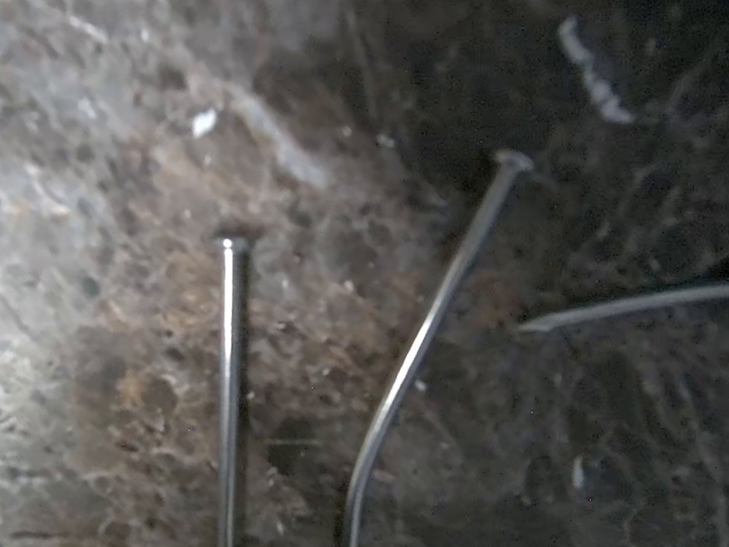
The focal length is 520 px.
Input: Is the camera more than 0.06 metres away from the point at (676, 225)?
[A] No
[B] Yes
Output: B
Input: What is the distance between the camera and the point at (539, 7)?
[A] 0.06 metres
[B] 0.08 metres
Output: B
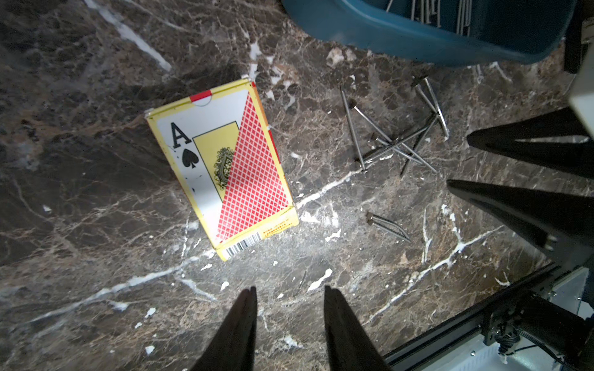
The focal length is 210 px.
Input: Is the camera more than 0.1 metres away from the point at (263, 330)?
[A] Yes
[B] No
Output: A
Input: What is the distance between the camera and the point at (170, 129)?
[A] 0.07 metres
[B] 0.12 metres
Output: B
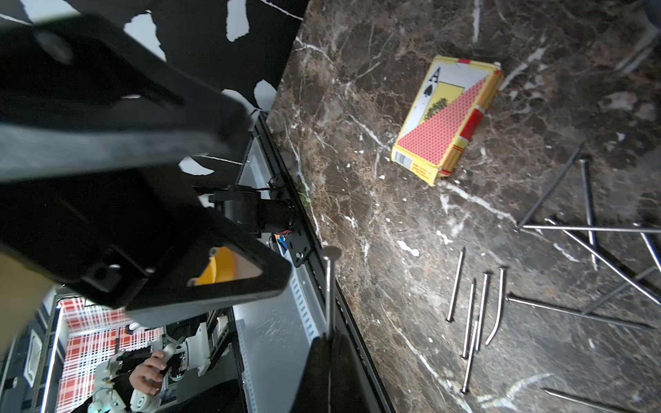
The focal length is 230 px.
Input: Is the camera more than 0.17 metres away from the point at (368, 50)?
[A] Yes
[B] No
Output: A
Input: What is the distance between the camera and the point at (313, 320)?
[A] 0.81 metres
[B] 0.22 metres
[C] 0.42 metres
[D] 1.56 metres
Output: C
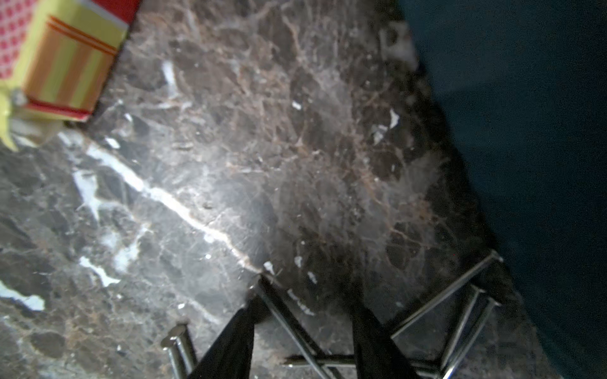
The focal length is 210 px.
Input: Is the camera more than 0.04 metres away from the point at (242, 141)?
[A] No
[B] Yes
Output: B
Input: What is the distance between the camera and the point at (284, 148)?
[A] 0.04 metres
[B] 0.08 metres
Output: B
